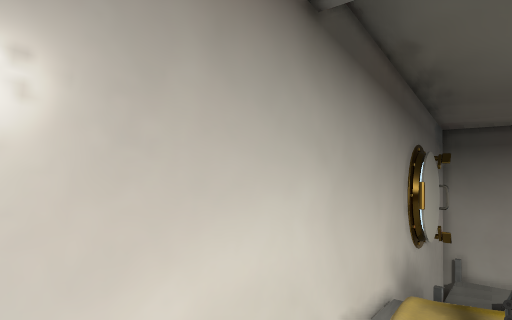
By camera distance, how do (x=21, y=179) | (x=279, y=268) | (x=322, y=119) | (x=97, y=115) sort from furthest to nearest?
(x=322, y=119), (x=279, y=268), (x=97, y=115), (x=21, y=179)

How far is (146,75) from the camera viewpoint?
0.798 ft

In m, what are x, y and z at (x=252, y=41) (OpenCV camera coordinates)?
(-0.004, -0.133, 0.351)

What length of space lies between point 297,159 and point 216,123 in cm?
15.8

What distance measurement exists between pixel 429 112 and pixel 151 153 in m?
1.302

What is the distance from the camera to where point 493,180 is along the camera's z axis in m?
1.425

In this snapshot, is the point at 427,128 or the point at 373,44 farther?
the point at 427,128

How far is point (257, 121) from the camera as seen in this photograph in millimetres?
355

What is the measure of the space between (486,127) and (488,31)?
1.021m

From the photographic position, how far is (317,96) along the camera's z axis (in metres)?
0.476

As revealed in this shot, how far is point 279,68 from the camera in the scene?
0.394 meters

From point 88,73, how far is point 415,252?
1083 millimetres

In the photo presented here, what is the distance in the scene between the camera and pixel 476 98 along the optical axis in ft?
3.494

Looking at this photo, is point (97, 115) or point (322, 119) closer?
point (97, 115)

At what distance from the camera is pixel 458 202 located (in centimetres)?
149.7

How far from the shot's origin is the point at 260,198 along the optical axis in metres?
0.357

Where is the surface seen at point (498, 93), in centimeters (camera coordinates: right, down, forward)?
(77.9, -21.4, 100.5)

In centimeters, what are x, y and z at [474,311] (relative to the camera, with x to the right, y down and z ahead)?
(45.9, 31.8, 65.7)

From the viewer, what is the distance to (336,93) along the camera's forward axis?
0.533 metres

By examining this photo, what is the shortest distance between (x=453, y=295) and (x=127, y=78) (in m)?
1.449

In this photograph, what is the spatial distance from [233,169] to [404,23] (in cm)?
52.9

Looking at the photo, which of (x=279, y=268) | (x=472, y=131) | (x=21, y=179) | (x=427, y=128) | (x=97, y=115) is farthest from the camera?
(x=472, y=131)
